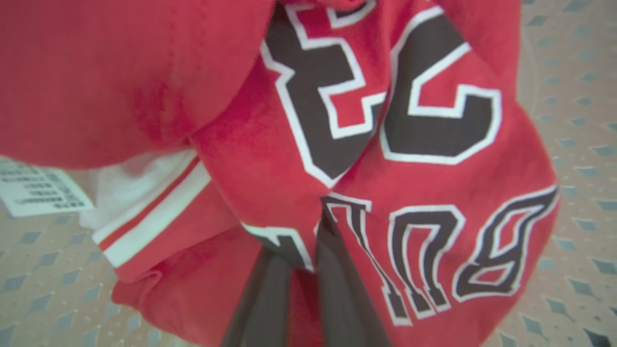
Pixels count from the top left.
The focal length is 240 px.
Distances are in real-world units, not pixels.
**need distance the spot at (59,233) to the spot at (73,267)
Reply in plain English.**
Close to 2.3cm.

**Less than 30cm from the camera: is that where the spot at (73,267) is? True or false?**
True.

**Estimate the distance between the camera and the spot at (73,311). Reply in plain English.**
Its depth is about 12.5cm.

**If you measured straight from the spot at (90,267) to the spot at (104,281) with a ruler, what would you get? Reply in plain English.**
It's about 1.2cm.

